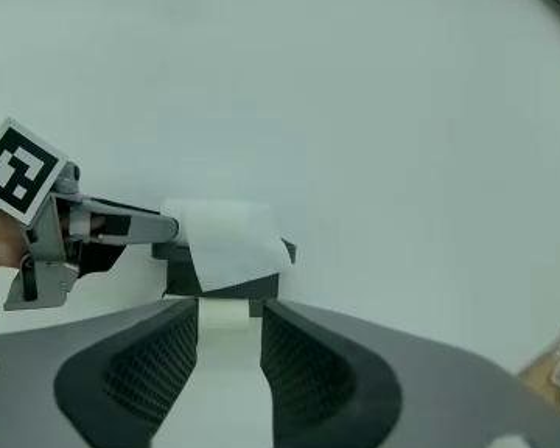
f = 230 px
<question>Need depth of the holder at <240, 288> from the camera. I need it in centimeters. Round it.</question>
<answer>Depth: 29 centimeters.</answer>
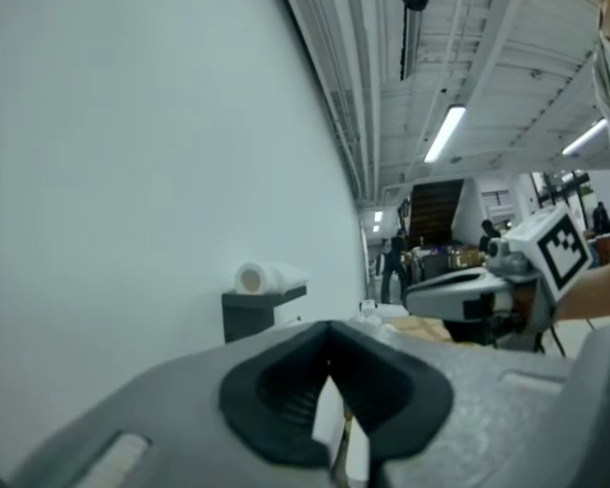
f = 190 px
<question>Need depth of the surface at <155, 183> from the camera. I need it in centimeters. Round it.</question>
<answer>Depth: 20 centimeters.</answer>
